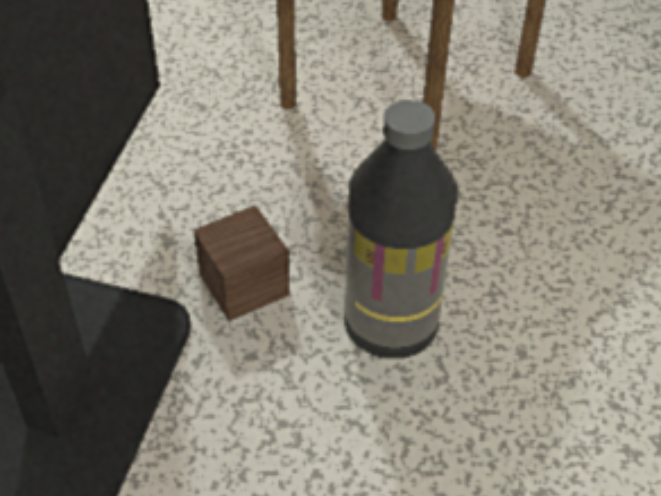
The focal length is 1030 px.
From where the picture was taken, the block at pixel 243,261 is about 75 centimeters away.
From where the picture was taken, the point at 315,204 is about 86 centimeters away.
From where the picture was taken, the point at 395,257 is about 67 centimeters away.
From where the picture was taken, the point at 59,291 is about 65 centimeters away.
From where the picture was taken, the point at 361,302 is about 73 centimeters away.
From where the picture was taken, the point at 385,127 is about 63 centimeters away.
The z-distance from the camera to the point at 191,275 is 81 centimeters.
